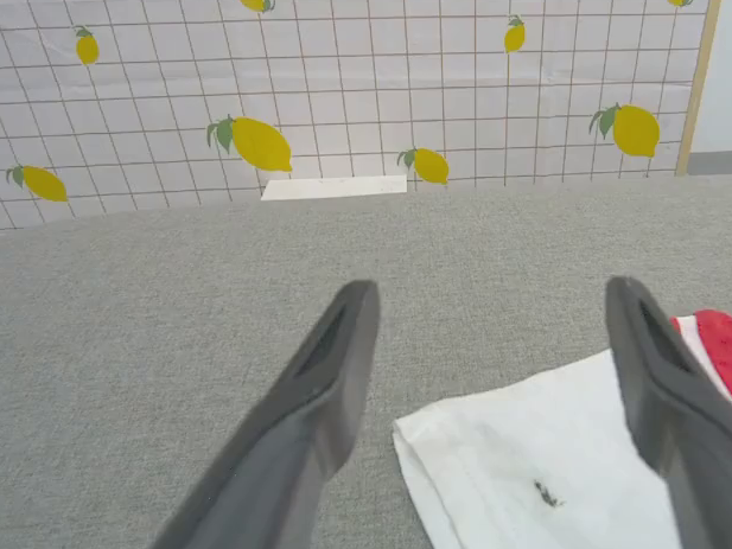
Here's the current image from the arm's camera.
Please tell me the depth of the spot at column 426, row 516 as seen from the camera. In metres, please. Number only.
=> 0.198
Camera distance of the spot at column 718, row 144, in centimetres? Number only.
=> 106.3
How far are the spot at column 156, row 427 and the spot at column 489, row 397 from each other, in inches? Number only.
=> 5.4
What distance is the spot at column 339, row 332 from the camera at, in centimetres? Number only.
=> 9.5
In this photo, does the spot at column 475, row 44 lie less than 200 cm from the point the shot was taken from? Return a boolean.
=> True
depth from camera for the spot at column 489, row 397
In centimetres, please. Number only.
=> 23.4
